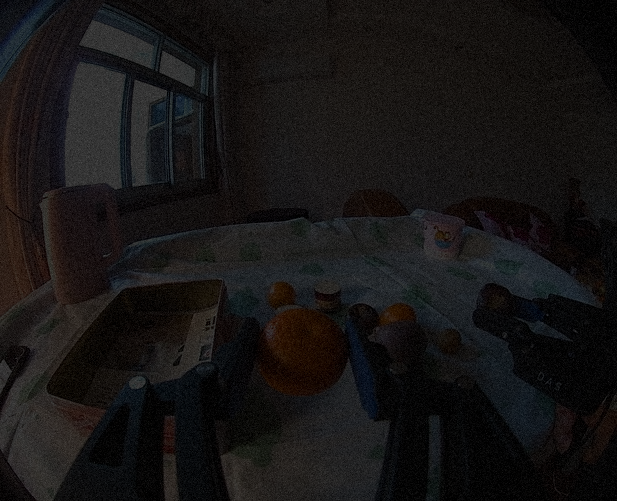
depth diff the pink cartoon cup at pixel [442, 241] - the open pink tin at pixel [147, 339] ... 8.1 inches
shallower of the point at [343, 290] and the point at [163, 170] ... the point at [343, 290]
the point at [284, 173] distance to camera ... 97.9 inches
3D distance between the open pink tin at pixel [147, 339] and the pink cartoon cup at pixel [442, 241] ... 21.1 inches
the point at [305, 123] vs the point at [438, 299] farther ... the point at [305, 123]
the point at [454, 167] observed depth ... 85.5 inches
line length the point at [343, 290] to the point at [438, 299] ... 5.5 inches
